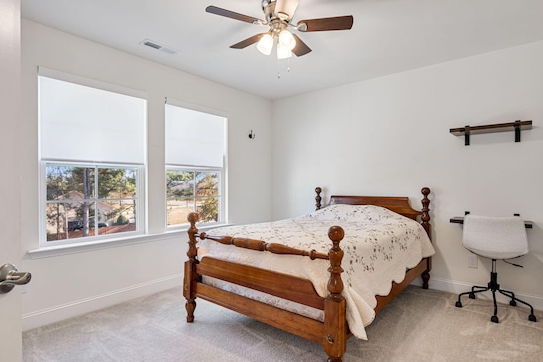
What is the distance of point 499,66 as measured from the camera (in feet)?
9.88

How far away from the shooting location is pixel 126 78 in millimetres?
3239

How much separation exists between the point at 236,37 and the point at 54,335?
2.90 metres

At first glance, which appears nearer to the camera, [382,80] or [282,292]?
[282,292]

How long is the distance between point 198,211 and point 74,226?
139 centimetres

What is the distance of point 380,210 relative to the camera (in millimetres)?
3486

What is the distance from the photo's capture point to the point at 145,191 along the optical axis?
3.41 metres

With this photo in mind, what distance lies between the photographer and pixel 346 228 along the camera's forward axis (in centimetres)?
290

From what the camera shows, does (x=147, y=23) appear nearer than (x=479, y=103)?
Yes

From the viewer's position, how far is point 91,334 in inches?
98.6

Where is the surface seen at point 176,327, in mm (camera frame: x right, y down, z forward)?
(-786, 1216, 2599)

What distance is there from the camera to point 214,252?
8.46 ft

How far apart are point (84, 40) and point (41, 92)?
633 millimetres

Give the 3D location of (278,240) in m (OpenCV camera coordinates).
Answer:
(0.06, 0.44, 2.29)

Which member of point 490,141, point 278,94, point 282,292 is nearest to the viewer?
point 282,292

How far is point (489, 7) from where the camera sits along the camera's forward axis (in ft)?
7.51

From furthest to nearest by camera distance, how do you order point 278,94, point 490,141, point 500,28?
1. point 278,94
2. point 490,141
3. point 500,28

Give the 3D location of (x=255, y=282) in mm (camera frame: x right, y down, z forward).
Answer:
(-115, 731, 2228)

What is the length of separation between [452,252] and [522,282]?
64 centimetres

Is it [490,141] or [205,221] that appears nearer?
[490,141]

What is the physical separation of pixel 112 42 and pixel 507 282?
4516 mm

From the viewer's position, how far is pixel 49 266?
8.91 feet

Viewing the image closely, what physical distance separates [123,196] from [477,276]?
3.80 metres
